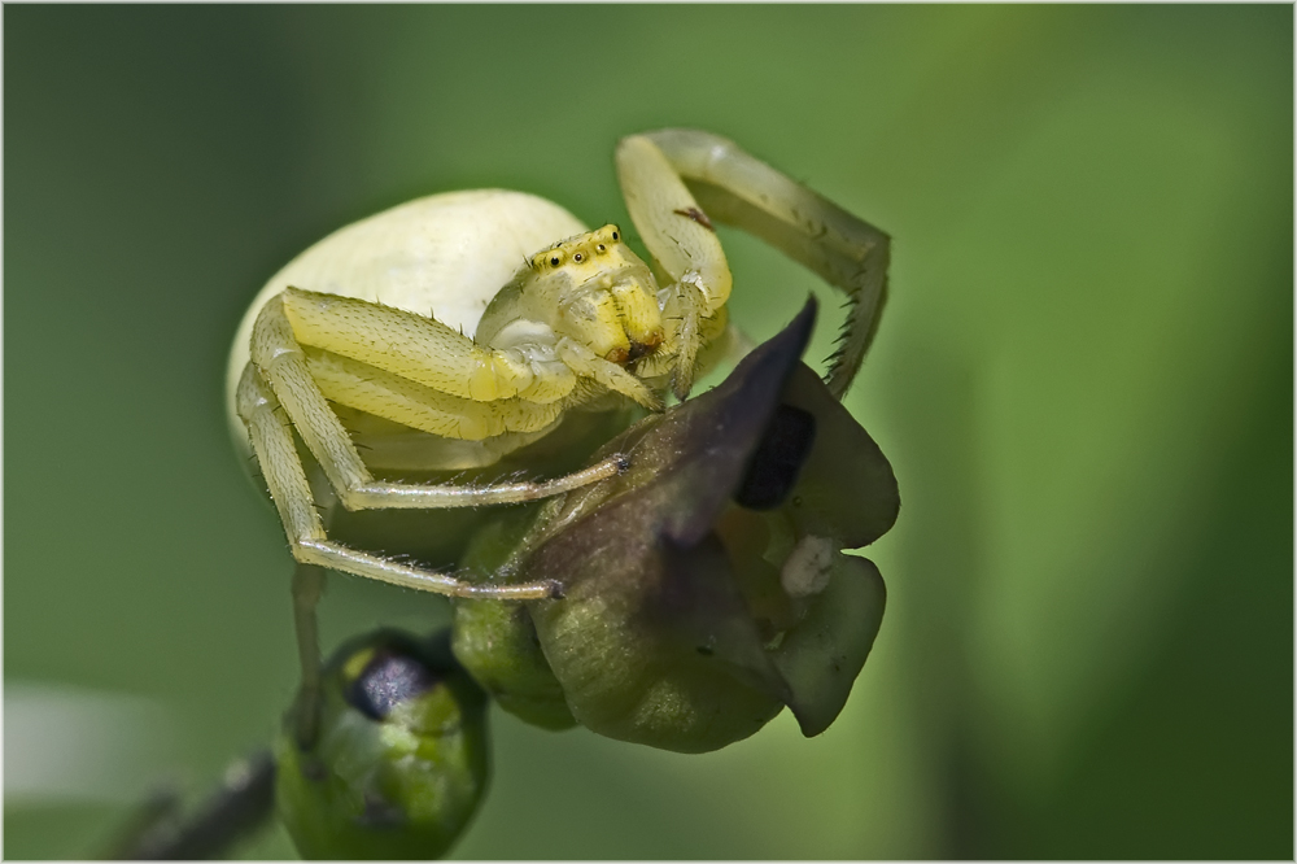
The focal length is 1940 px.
**What depth does the camera see the spot at pixel <677, 690> at?**
35 millimeters

**Looking at this photo, what's the depth of the spot at pixel <607, 562>?**
35 millimeters

**How far from the crab spider at pixel <507, 337> is the green flower bud at pixel <702, 567>?**
13 millimeters

**Checking: how far is the green flower bud at pixel <702, 567> from my camera right now?**
33 millimeters

**How far apart, point to point, are the spot at pixel <966, 228> and the spot at pixel <677, 690>?**
18 millimeters

**What's the distance to the spot at pixel <966, 228> from the camera position?**
48 millimeters

**Please give distance of the spot at pixel <763, 504> from the spot at pixel <607, 562>.**
3 millimeters

